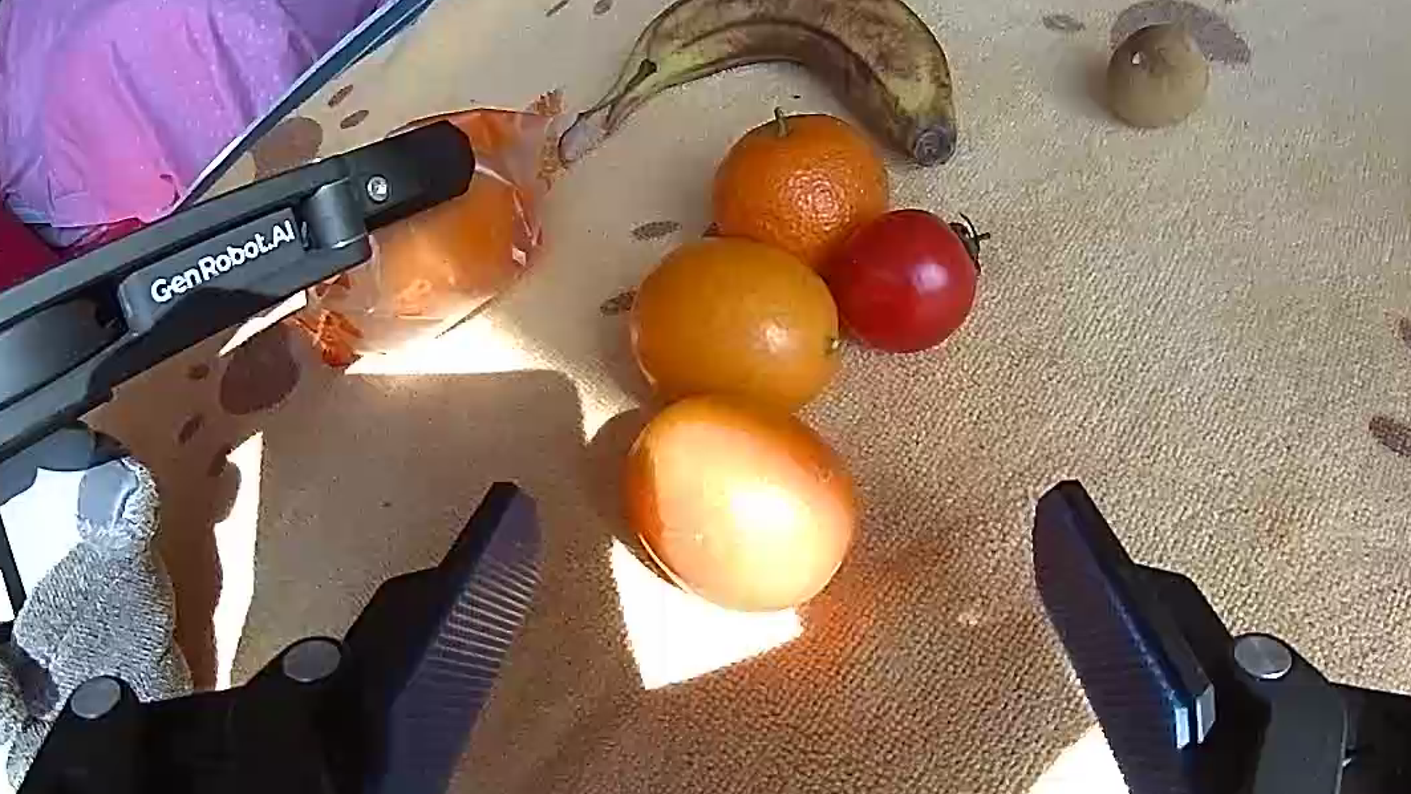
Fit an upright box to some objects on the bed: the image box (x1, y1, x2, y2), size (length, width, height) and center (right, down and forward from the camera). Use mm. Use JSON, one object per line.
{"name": "orange fruit", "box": [624, 396, 856, 612], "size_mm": [36, 30, 32], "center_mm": [7, 23, 143]}
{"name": "red tomato", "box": [826, 210, 982, 352], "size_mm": [30, 21, 24], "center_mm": [42, -21, 164]}

